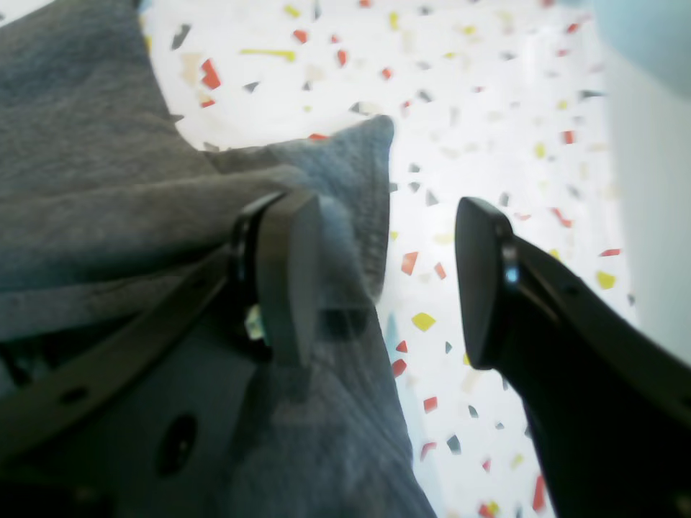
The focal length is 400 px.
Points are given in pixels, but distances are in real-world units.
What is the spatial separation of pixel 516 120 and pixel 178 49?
19.8cm

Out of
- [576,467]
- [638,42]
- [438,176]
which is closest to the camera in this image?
[576,467]

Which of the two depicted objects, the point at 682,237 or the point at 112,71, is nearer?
the point at 112,71

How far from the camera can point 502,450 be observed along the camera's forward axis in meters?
0.213

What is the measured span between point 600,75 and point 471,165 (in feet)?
0.446

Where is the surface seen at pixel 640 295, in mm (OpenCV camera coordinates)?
(202, 25, 252)

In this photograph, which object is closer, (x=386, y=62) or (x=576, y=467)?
(x=576, y=467)

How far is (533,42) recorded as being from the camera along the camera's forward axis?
0.844 ft

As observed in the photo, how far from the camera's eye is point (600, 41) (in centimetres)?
27.3

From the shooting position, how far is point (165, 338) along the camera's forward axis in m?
0.070

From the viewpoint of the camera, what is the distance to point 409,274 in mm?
216

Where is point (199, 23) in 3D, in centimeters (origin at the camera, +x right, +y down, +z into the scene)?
(-7.3, -12.0, 20.8)

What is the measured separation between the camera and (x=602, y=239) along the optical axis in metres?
0.250

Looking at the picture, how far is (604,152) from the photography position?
10.26 inches

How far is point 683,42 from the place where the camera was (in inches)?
11.71

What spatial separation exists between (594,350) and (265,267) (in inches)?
2.51

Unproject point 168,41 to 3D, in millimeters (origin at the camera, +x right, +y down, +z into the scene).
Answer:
(-86, -108, 204)

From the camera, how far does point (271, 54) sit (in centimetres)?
21.5

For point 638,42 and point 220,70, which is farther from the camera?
point 638,42

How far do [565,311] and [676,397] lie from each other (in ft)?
0.070

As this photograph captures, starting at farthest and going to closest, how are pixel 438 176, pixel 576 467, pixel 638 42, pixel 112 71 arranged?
pixel 638 42 → pixel 438 176 → pixel 112 71 → pixel 576 467

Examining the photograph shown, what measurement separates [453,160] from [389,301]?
9.5 cm

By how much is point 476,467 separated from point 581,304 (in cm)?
17.7
